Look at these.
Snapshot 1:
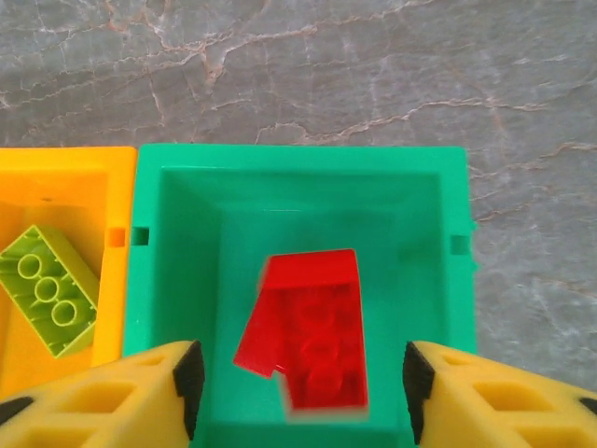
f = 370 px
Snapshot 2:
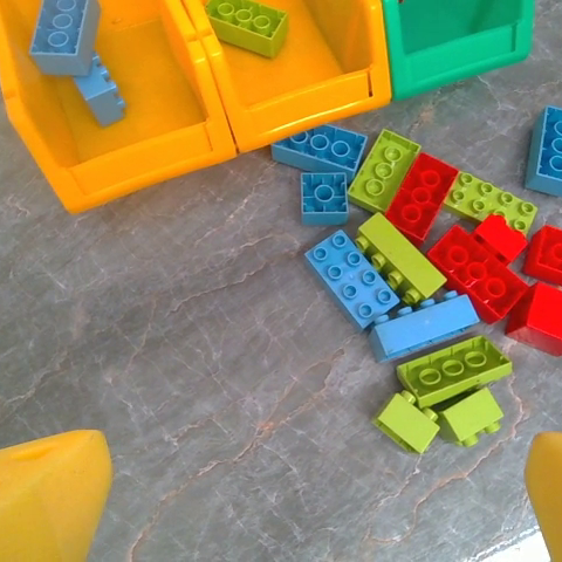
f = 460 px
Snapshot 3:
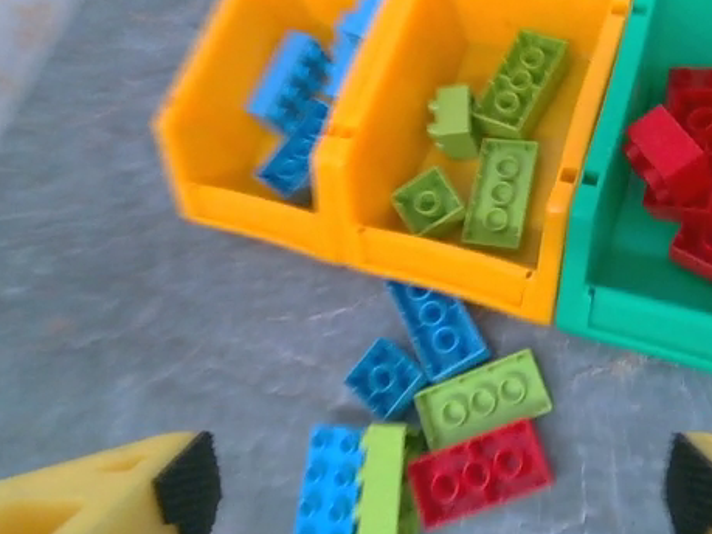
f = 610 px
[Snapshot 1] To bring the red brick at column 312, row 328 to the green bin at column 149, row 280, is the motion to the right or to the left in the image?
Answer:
left
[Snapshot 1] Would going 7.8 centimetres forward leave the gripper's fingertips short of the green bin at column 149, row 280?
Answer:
no
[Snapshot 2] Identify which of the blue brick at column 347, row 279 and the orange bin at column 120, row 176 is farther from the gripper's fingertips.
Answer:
the orange bin
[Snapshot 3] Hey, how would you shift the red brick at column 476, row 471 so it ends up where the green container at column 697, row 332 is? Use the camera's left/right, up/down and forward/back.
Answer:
9.2 centimetres to the right / 7.0 centimetres up / 3.0 centimetres back
